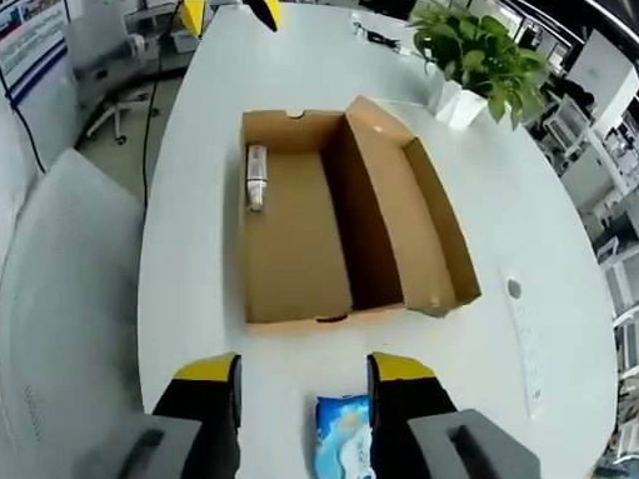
Distance of the white table seen at 315,58 from the lens (metres)?
Answer: roughly 0.647 m
Check whether the point at 110,66 lies at a greater depth than the point at 332,275. Yes or no?
Answer: yes
Compare the depth of the point at 378,159 and the point at 457,164; which is closer to the camera?
Answer: the point at 378,159
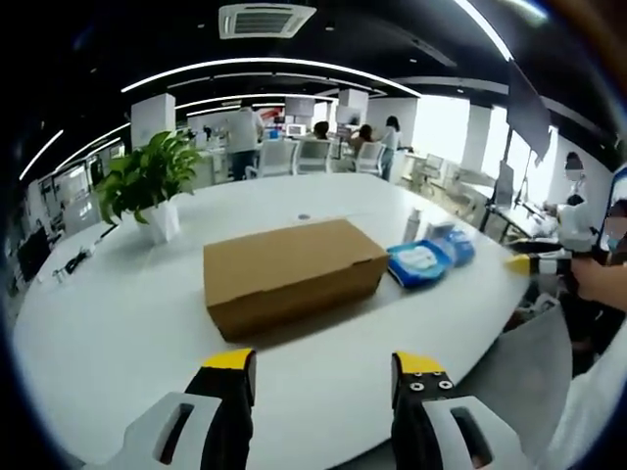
Distance of the closed brown cardboard shoe box seen at 291,272 from the lens (metres)?
Answer: roughly 0.295 m
Check whether the point at 400,120 lies at a greater depth than the point at 364,202. Yes or no?
Answer: yes
Compare the depth of the point at 322,163 and the point at 401,309; which is closer to the camera?
Answer: the point at 401,309
